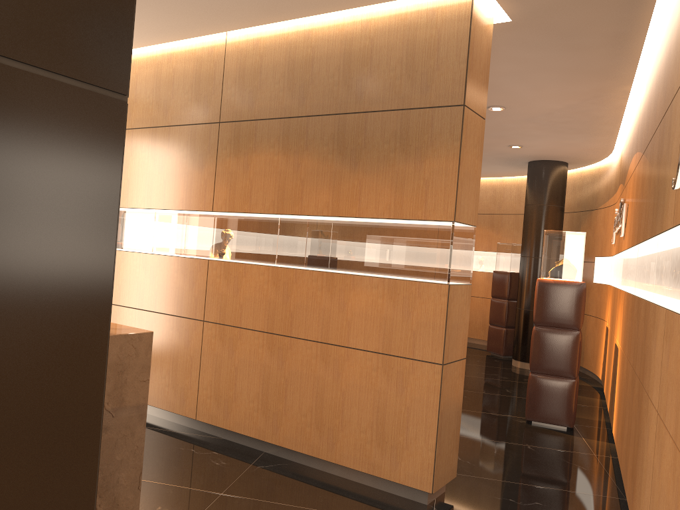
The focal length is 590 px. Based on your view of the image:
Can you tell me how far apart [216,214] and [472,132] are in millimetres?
2208

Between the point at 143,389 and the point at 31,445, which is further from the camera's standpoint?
the point at 143,389

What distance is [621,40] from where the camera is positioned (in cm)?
430

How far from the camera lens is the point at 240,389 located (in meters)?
4.68

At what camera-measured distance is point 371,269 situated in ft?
13.4

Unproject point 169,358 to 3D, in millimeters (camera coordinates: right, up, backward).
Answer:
(-1491, -900, -5135)

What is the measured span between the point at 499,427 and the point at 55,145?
5683 millimetres

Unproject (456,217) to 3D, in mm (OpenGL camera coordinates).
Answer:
(747, 240, -3773)

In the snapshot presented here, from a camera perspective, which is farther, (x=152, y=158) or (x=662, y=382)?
(x=152, y=158)

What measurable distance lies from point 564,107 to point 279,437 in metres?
4.42

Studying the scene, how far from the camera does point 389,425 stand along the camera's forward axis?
156 inches

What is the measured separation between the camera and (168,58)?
5.30m

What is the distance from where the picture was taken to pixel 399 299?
3949 millimetres

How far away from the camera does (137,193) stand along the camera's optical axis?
545 cm

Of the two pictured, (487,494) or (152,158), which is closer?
(487,494)

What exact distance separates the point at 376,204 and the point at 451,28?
124 centimetres

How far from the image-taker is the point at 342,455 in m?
4.14

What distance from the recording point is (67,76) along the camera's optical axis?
2.77 feet

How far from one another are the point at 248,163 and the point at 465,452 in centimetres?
301

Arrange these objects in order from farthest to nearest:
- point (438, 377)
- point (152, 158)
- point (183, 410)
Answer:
point (152, 158) > point (183, 410) > point (438, 377)

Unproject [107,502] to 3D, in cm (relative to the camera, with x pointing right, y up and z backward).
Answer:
(-105, -112, -266)

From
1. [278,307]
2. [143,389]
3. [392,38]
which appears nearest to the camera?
[143,389]

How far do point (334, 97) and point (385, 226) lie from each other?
1052 millimetres
